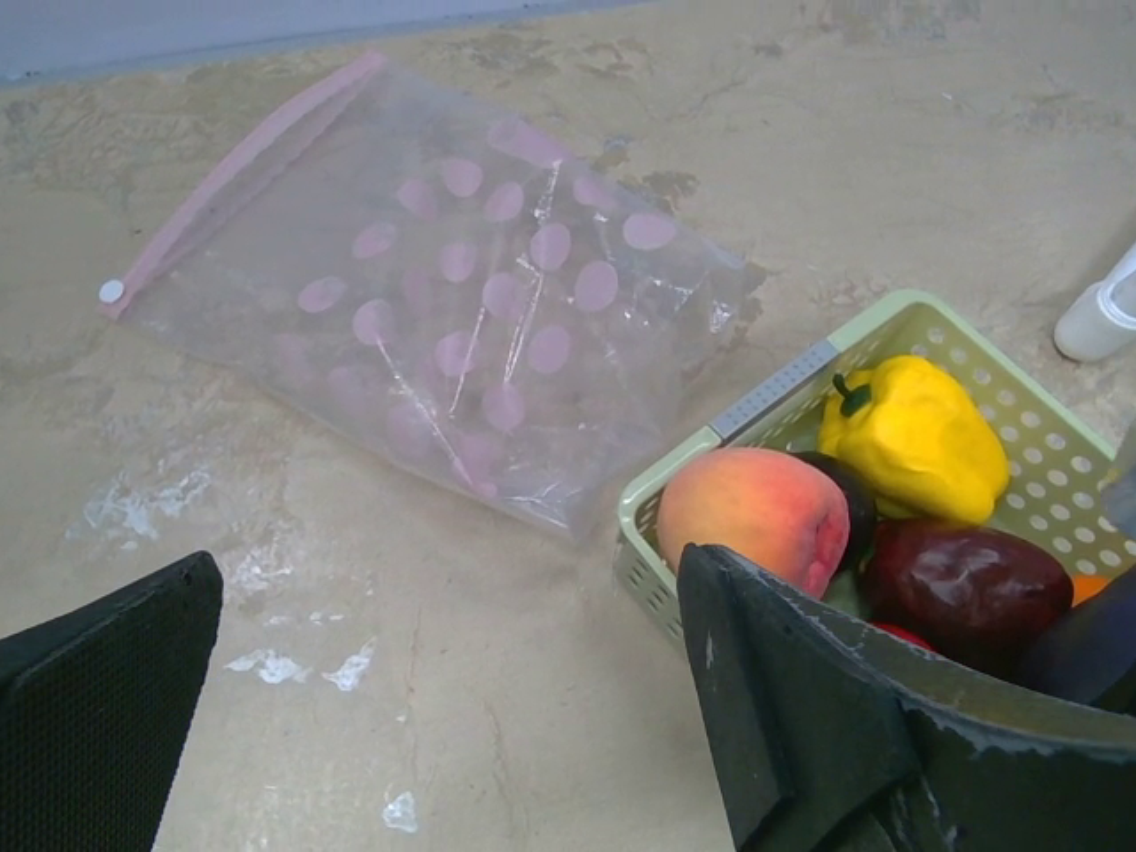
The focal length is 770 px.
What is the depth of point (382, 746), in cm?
36.5
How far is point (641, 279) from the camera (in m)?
0.38
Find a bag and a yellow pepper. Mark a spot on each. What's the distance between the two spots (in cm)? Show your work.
Bag: at (398, 261), depth: about 43.8 cm
Yellow pepper: at (906, 430), depth: about 36.7 cm
Gap in the image plane: about 27.3 cm
Depth gap = 43.8 - 36.7 = 7.1 cm
Straight-line distance = sqrt(gap in the image plane^2 + depth gap^2) = sqrt(27.3^2 + 7.1^2) = 28.2 cm
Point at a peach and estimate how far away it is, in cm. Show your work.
Position in the image: (753, 501)
Edges: (661, 500), (846, 533)
Span in pixels = sqrt((846 - 661)^2 + (533 - 500)^2) = 188 px
Actual span: about 7.8 cm
Depth = focal length * actual span / span in pixels = 770 * 7.8 / 188 = 31.9 cm
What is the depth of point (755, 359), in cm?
46.3
